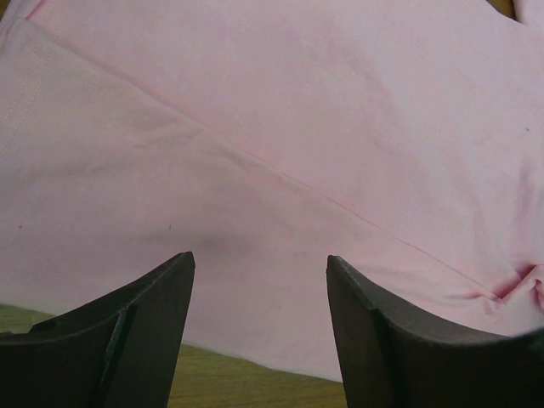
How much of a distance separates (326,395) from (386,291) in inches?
7.67

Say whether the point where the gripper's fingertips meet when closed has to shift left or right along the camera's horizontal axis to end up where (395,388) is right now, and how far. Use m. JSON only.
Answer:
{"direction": "right", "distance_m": 0.032}

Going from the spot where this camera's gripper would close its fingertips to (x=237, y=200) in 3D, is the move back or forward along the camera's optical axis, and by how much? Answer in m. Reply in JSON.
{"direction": "forward", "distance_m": 0.070}

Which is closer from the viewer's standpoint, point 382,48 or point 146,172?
point 146,172

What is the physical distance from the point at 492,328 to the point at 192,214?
0.974 ft

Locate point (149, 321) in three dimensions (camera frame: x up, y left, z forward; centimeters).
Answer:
(-3.3, 3.7, 9.5)

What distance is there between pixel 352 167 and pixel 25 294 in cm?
21.9

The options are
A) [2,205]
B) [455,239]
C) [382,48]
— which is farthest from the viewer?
[455,239]

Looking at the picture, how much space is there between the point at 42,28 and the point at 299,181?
0.171 metres

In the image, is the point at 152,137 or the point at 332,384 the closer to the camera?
the point at 152,137

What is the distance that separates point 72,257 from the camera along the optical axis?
0.617 ft

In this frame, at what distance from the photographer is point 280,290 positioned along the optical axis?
0.765 ft

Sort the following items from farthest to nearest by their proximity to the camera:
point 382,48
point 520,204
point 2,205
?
point 520,204, point 382,48, point 2,205

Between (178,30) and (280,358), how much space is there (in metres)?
0.227

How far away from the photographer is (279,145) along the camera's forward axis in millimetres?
226

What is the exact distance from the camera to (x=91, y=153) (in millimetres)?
187

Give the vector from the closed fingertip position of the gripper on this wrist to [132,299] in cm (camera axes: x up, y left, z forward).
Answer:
(-0.1, 3.2, -5.7)

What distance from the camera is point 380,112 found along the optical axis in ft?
0.823

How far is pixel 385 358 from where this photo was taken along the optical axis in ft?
0.235

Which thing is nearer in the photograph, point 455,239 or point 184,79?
point 184,79

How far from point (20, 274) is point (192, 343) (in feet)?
0.348

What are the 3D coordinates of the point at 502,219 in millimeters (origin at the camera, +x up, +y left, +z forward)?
(-12, -209, 304)

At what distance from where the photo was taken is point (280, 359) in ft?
0.777

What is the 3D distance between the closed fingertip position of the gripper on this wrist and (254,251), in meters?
0.077

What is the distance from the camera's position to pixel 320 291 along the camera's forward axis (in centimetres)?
24.4

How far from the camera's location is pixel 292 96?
22.7 cm

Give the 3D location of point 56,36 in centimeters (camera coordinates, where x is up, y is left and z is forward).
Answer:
(9.2, 12.0, 17.8)
